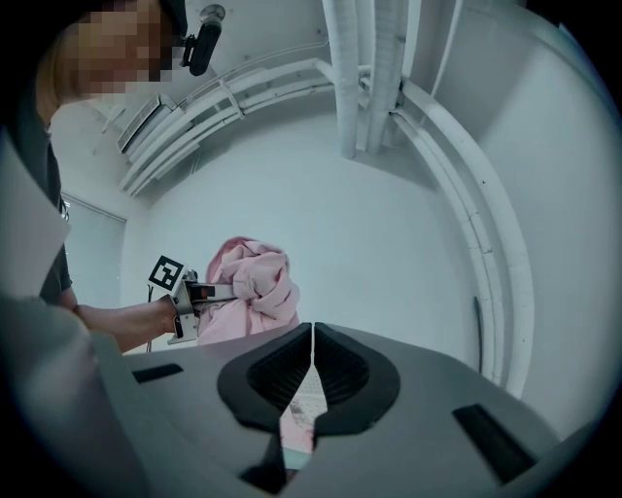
Operator: Let me know the depth of the surface at column 444, row 257. A rough figure will do. Tell me briefly.
Robot: 715 mm or so.
Operator: Check which of the surface at column 396, row 323 and the garment located at column 255, row 282 is farther from the camera. Tell me briefly.
Robot: I think the surface at column 396, row 323.
Operator: Is the surface at column 282, row 182 more than 500 mm from where the picture was taken?
Robot: yes
Operator: Give an estimate of the distance between the surface at column 259, row 295 and the surface at column 331, row 119. A rough figure will do. Tell me briefly.
Robot: It comes to 1597 mm.
Operator: closest to cam between the surface at column 331, row 119 and the surface at column 259, row 295? Tell me briefly.
Robot: The surface at column 259, row 295 is in front.
Operator: How far would I have to move to get from the surface at column 286, row 182 to the garment located at column 255, row 282 in a straight line? A rough figure will do. Tell me briefly.
Robot: Roughly 956 mm in a straight line.
